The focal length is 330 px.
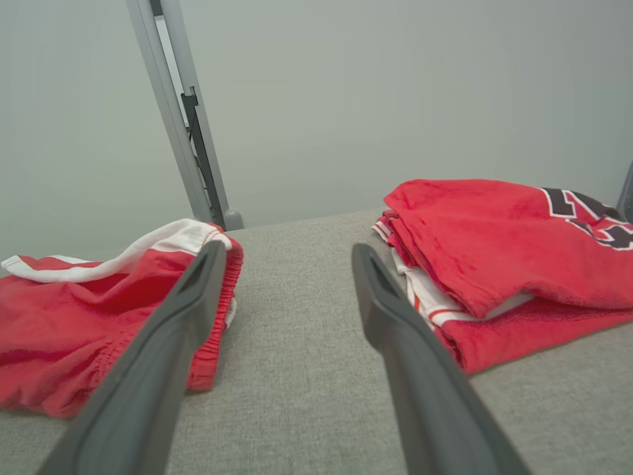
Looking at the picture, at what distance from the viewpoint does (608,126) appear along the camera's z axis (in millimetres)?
769

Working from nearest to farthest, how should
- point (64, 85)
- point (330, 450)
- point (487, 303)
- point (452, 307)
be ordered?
point (330, 450), point (487, 303), point (452, 307), point (64, 85)

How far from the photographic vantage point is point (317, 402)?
0.168 metres

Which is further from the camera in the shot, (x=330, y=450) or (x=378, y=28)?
(x=378, y=28)

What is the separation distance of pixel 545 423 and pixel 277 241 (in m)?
0.258

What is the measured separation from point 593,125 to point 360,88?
1.805 ft

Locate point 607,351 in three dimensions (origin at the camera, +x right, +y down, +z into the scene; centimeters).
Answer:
(17.3, 6.7, 19.1)

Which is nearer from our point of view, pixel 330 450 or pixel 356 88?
pixel 330 450

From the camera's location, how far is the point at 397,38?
2.057 feet

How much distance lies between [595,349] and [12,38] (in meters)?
0.875

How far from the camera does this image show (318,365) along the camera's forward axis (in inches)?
7.43

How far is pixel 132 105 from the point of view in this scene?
601 mm

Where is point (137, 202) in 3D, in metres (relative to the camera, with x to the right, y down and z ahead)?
(-0.397, -0.078, 0.685)

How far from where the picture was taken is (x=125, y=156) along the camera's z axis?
0.639 metres

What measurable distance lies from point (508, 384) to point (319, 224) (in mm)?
245

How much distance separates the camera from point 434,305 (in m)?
0.213

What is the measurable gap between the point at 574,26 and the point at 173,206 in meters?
0.890

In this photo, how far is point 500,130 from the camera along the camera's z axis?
740mm

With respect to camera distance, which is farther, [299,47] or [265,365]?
[299,47]

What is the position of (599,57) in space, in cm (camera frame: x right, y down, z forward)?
(57.6, -36.6, 69.2)

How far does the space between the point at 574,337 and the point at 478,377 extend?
0.236 ft

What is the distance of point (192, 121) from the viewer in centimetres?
64.9

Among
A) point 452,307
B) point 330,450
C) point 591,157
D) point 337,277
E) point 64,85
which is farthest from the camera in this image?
point 591,157
